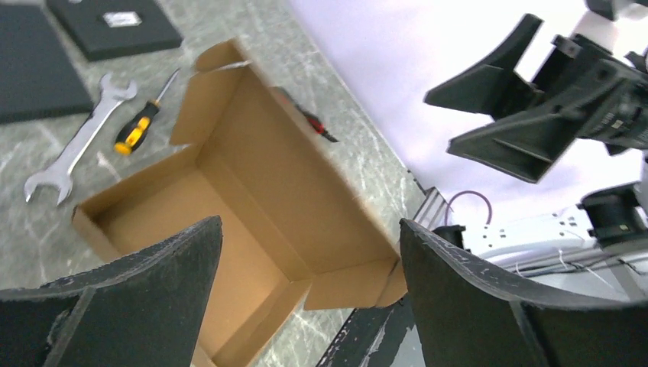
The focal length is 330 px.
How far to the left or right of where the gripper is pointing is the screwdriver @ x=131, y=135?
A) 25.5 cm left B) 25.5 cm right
A
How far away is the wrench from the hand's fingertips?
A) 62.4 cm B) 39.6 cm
B
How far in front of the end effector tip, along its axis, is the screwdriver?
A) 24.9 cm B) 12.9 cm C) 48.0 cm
A
